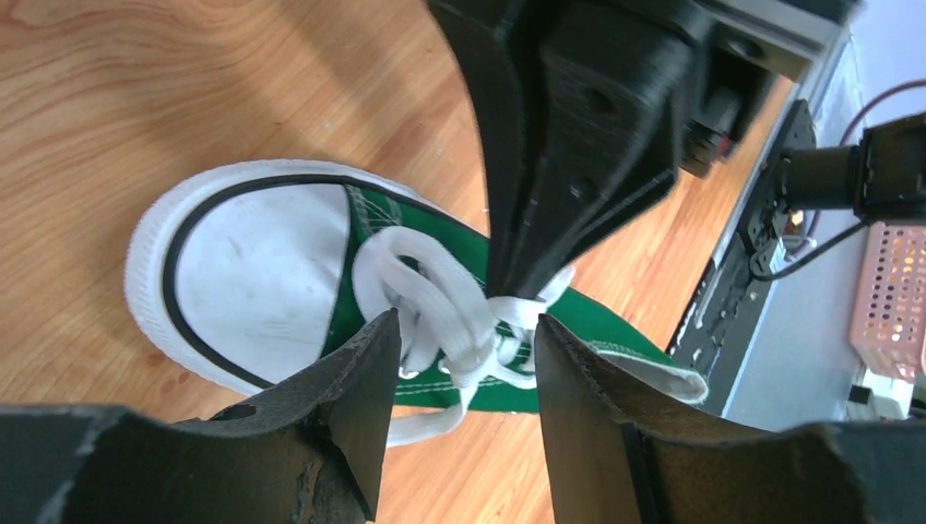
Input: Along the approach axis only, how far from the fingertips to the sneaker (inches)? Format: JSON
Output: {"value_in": 0.7}
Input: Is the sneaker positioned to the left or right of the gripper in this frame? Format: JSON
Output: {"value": "left"}
